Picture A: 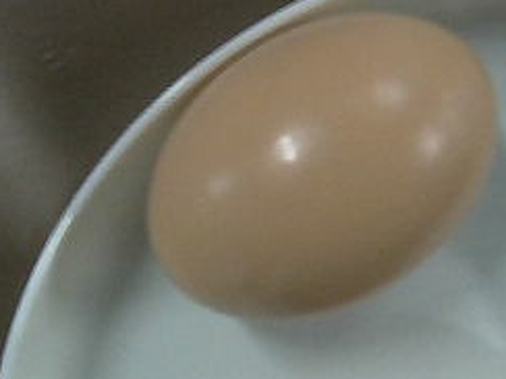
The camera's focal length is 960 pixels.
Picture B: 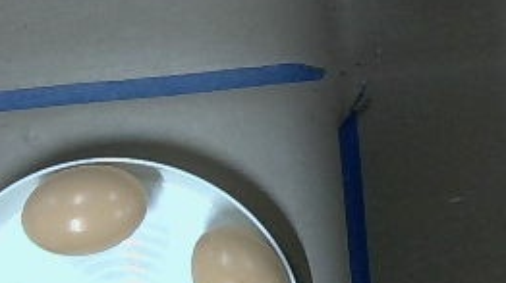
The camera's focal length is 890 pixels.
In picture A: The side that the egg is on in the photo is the right.
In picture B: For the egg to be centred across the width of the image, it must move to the right.
